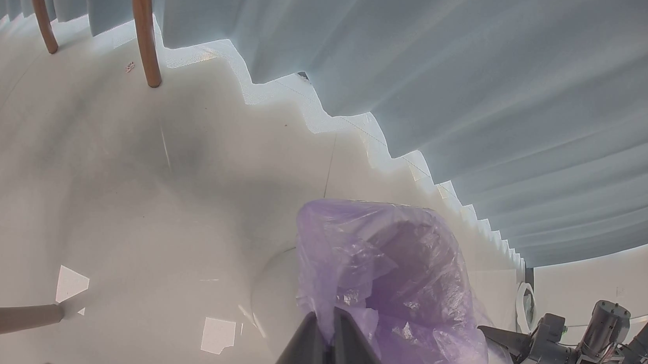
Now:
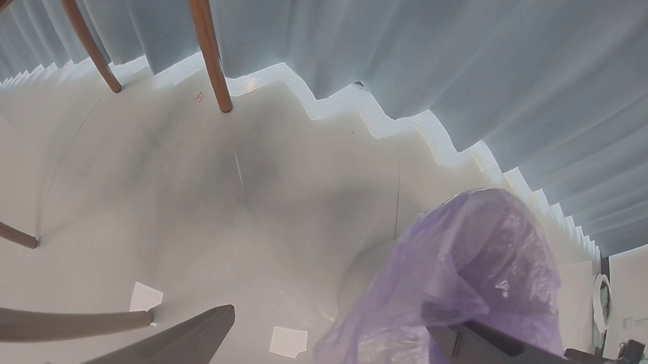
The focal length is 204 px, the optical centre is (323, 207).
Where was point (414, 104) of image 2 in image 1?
[355, 105]
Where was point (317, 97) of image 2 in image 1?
[254, 81]
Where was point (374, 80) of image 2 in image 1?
[318, 73]
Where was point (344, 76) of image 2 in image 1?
[287, 64]
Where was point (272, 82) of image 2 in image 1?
[212, 58]
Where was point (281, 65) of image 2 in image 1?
[226, 42]
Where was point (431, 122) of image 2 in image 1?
[370, 125]
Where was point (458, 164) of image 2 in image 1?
[392, 170]
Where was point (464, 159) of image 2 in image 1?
[398, 165]
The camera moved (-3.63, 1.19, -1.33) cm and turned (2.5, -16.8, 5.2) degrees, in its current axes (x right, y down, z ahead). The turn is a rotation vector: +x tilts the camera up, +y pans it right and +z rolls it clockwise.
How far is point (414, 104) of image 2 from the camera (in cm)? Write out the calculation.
Same point in image 1: (355, 105)
Lens distortion: too large to triangulate
Estimated depth ≈ 40.4 cm
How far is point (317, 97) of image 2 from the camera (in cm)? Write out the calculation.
Same point in image 1: (254, 81)
Lens distortion: too large to triangulate
Estimated depth ≈ 40.4 cm
